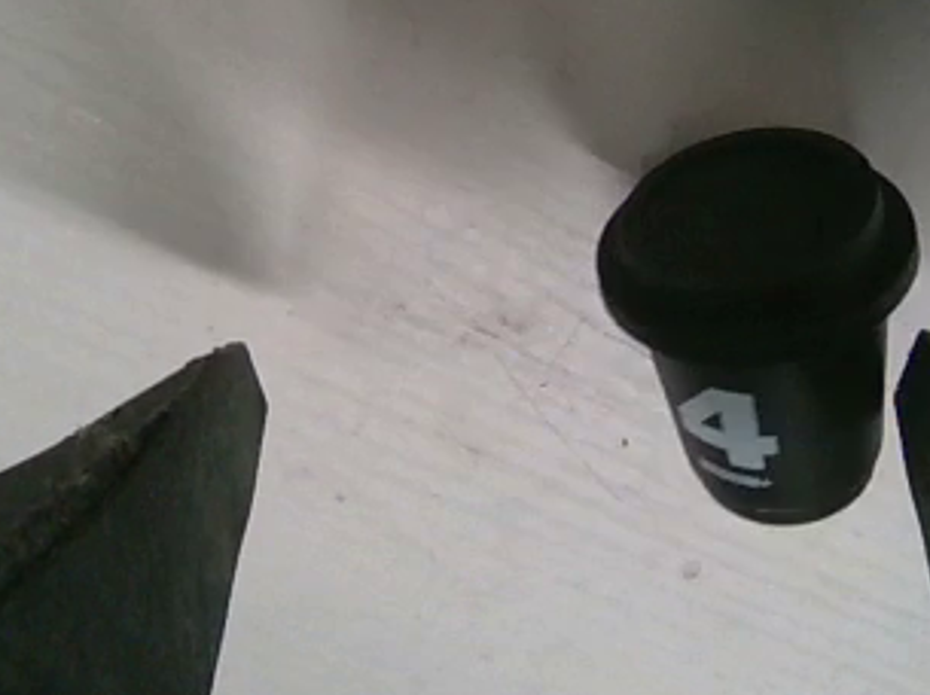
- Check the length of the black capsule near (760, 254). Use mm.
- I make the black capsule near (760, 254) about 46 millimetres.
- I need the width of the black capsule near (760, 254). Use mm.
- I'd estimate 32 millimetres.
